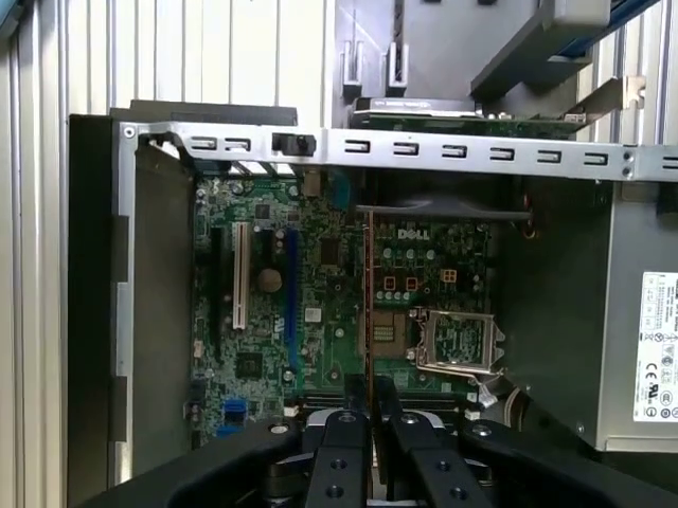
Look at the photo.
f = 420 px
### What distance is the point at <158, 398> from the camera at?
A. 29.2 cm B. 16.1 cm C. 52.9 cm D. 96.1 cm
A.

### I'd like to know which is nearer the camera: the point at <234, 295> or the point at <361, 430>.
A. the point at <234, 295> B. the point at <361, 430>
B.

### Quick one: depth of the point at <233, 361>?
A. 35.2 cm B. 65.1 cm
A.

### What distance is the point at <1, 199> from the camera at?
A. 34.9 cm B. 21.7 cm
A.

